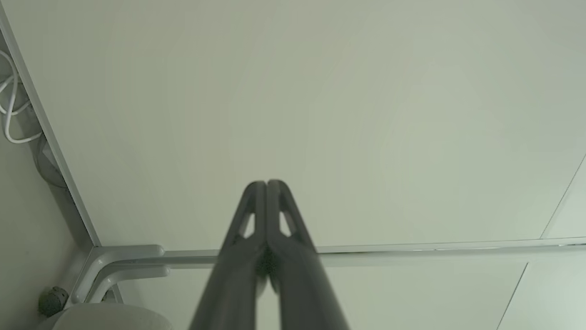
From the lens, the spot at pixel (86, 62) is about 63.3 centimetres away.
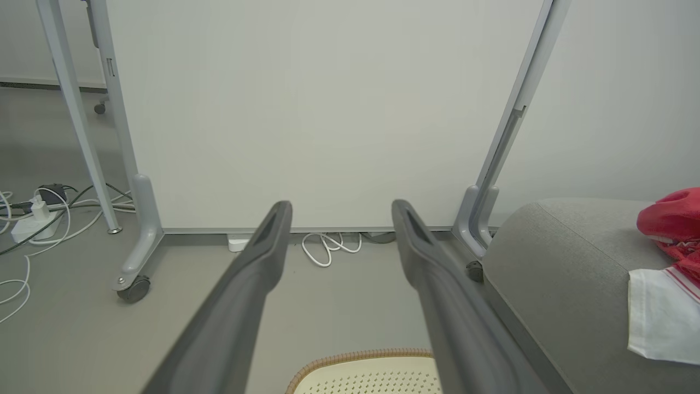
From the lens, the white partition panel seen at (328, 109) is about 66.5 centimetres away.
